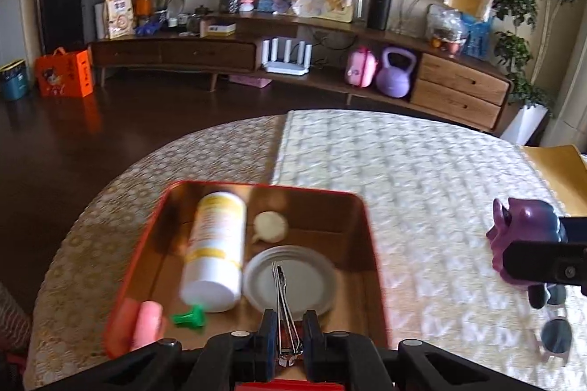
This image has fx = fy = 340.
Nudge the white bottle near (214, 255) a little rightward in the picture: are the round lid near (310, 281) and the white bottle near (214, 255) then closer together or further apart?
Answer:
closer together
Is it accurate to tell a viewer of this photo that the round lid near (310, 281) sits on the left side of the white bottle near (214, 255)?
Answer:
no
